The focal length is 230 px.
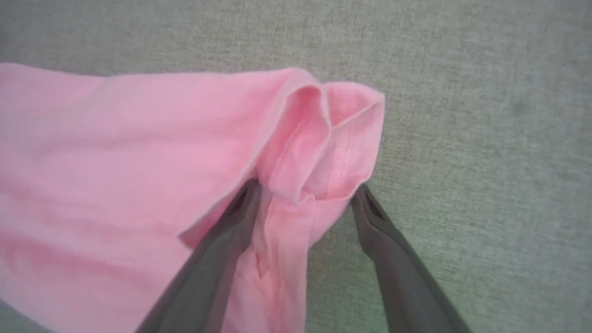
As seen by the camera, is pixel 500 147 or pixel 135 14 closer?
pixel 500 147

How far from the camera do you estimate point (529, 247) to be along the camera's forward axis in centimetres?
8.3

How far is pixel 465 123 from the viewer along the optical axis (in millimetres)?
88

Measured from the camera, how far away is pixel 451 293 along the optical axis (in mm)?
88

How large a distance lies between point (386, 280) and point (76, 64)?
189 mm

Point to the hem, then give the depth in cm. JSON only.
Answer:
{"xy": [342, 152], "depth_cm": 9.6}

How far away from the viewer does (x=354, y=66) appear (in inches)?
3.81

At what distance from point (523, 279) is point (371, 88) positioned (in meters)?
0.095

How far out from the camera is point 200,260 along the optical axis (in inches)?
2.57

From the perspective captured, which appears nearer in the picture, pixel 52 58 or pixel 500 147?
pixel 500 147

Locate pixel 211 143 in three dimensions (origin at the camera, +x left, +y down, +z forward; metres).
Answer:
(0.039, -0.010, 0.105)

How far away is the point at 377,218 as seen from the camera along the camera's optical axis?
82mm

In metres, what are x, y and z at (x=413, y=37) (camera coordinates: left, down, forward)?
(-0.048, -0.053, 0.093)

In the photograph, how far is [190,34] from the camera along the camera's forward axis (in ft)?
0.365

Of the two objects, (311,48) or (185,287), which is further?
(311,48)

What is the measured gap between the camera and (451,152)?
0.089 metres

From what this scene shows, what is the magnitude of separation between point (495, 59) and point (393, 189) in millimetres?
64

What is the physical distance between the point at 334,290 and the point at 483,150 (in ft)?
0.268
